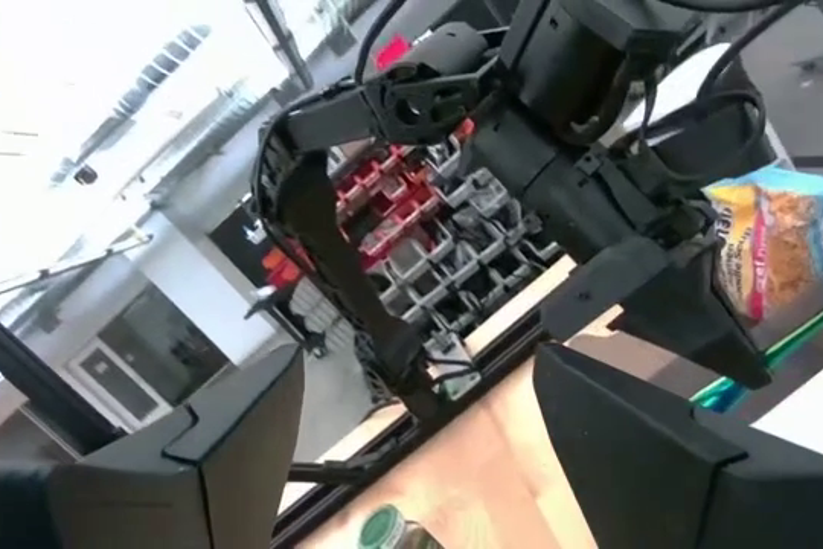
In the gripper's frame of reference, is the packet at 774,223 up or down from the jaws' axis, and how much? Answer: down by 3.1 centimeters
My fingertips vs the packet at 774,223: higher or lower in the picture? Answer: lower
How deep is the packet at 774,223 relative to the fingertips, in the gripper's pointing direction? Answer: about 24.8 centimeters
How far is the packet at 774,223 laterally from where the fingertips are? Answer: right by 28.1 centimeters
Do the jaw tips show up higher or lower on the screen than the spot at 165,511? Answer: higher
